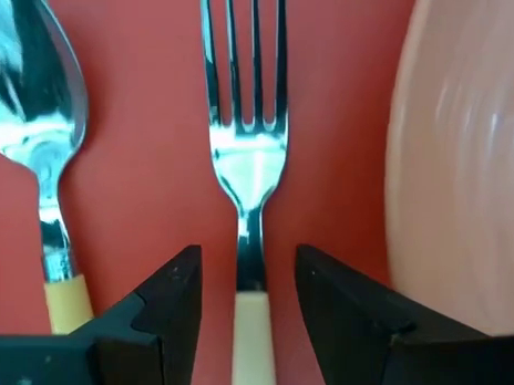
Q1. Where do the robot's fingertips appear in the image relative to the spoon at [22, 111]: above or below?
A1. Below

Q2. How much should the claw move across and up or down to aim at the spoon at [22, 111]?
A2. Left: 7.2 cm, up: 4.4 cm

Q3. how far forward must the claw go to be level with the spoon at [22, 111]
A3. 2.2 cm

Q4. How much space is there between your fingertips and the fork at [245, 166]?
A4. 3.1 cm

